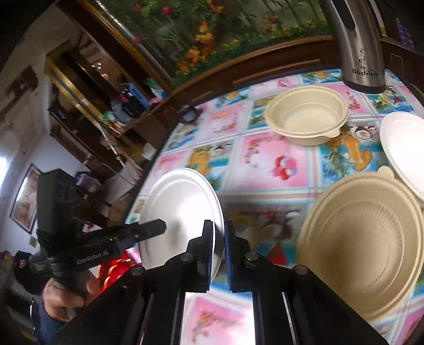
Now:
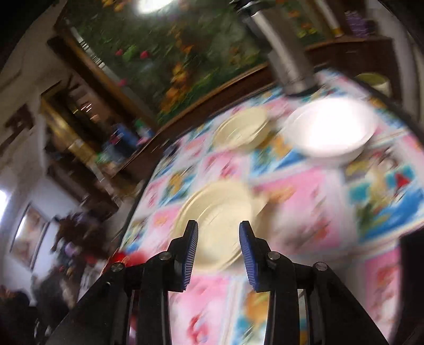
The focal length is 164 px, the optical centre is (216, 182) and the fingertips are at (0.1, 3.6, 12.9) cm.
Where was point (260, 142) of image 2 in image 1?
[331, 138]
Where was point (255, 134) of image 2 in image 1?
[335, 128]
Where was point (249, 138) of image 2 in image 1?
[328, 133]
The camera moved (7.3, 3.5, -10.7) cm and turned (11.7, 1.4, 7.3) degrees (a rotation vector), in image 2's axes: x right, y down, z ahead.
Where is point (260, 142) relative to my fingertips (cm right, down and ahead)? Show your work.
Match in image 1: (331, 138)
Lens distortion: too large to triangulate
Depth by eye: about 32.2 cm
Right of the camera: about 9.2 cm
Down from the camera: about -8.2 cm
From the fingertips = (right, down, depth) - fingertips = (9.2, -8.2, 32.2) - (0.1, 3.6, 12.9) = (9.1, -11.8, 19.3) cm
Would the fingertips close on that exact spot? no
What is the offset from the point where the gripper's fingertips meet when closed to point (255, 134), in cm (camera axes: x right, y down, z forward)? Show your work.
Match in image 1: (335, 128)
Lens distortion: too large to triangulate
Depth by eye: about 28.5 cm
Right of the camera: about 7.1 cm
Down from the camera: about -8.9 cm
From the fingertips = (right, down, depth) - fingertips = (7.1, -8.9, 28.5) - (0.1, 3.6, 12.9) = (7.0, -12.5, 15.6) cm
Would the fingertips close on that exact spot? no
